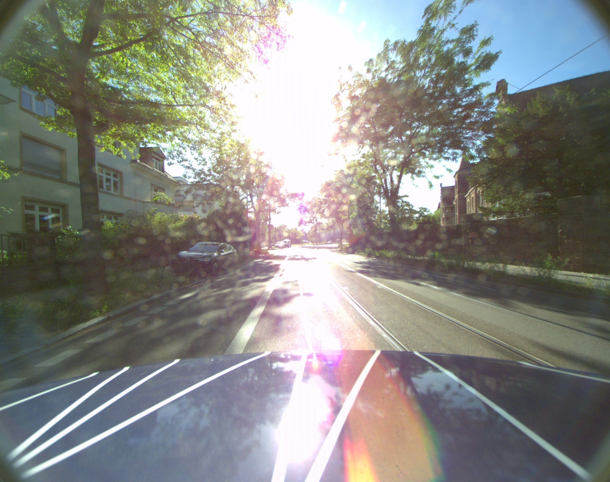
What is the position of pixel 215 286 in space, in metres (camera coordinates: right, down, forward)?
(-3.60, 1.72, 8.48)

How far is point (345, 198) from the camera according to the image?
26605 millimetres

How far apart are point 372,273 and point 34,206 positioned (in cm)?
1765

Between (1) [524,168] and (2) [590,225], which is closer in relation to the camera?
(2) [590,225]

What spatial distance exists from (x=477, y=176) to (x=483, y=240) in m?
6.70

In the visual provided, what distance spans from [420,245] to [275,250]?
23.3 meters

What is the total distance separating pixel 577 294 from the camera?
563 centimetres

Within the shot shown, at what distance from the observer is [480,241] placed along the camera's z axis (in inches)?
476

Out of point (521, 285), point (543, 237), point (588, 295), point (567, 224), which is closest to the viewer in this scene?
point (588, 295)

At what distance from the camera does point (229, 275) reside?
1141 cm

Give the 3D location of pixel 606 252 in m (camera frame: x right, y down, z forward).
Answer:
(10.05, 0.31, 7.17)

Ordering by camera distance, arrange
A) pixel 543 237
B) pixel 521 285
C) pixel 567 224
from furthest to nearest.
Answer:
pixel 543 237
pixel 567 224
pixel 521 285

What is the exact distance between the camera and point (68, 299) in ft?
20.7

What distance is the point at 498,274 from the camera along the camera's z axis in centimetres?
755

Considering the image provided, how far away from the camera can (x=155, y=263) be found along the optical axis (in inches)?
491

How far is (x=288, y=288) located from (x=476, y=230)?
1170 centimetres

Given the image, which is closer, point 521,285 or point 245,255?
point 521,285

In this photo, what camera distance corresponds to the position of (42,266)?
22.8 ft

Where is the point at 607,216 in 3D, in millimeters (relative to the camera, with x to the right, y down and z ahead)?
(10014, -879, 7124)

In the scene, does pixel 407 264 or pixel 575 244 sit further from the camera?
pixel 407 264

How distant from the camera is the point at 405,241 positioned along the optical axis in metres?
20.5

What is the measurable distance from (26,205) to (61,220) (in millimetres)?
1699

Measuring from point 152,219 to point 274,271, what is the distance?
1380 cm
